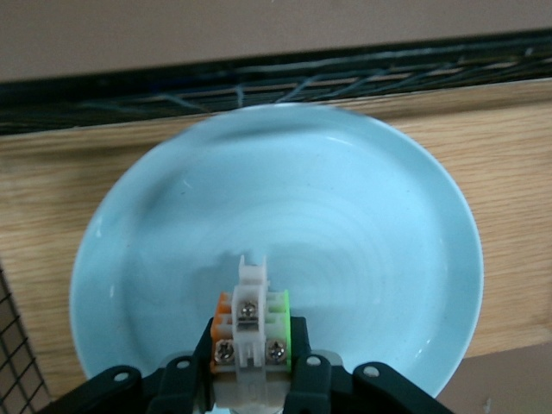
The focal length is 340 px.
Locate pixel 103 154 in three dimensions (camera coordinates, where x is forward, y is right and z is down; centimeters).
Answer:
(14.0, -7.4, -2.4)

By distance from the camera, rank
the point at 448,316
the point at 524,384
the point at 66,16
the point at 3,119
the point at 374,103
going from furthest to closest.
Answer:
the point at 524,384 → the point at 66,16 → the point at 448,316 → the point at 374,103 → the point at 3,119

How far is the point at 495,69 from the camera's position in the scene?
108 mm

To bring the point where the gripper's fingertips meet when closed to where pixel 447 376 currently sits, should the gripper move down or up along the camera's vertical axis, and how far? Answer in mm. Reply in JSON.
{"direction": "down", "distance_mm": 21}

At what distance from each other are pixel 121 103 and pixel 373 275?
13.7 cm

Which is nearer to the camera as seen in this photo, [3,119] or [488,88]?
[3,119]

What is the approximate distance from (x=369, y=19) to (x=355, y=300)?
9.70 inches

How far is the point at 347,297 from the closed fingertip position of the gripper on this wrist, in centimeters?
5.0

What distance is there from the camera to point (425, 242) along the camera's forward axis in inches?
6.49

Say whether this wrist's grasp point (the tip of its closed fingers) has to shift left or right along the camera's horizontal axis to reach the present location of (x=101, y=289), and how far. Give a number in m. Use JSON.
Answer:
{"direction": "left", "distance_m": 0.067}

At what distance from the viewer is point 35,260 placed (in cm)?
14.9

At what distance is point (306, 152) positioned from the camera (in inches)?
5.79

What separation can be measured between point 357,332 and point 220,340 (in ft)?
0.274

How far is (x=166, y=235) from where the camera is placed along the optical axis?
0.495 feet

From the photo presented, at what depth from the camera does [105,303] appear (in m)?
0.148

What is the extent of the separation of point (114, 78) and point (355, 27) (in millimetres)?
284

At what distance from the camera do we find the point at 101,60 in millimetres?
273

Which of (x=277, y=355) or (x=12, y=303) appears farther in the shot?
(x=12, y=303)

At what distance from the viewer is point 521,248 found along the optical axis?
179 millimetres

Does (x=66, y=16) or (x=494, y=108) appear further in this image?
(x=66, y=16)

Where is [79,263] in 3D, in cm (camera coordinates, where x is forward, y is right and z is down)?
(13.3, -8.0, 2.1)

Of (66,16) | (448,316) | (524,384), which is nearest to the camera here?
(448,316)

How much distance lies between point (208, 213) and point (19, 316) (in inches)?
4.17

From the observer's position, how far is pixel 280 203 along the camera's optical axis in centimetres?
15.5

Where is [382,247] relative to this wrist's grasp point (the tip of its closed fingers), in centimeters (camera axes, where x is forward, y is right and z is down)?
(0.2, 6.2, -4.4)

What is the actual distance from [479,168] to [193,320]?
0.160 m

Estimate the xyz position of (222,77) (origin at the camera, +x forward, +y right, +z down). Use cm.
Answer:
(6.7, -1.1, -2.7)
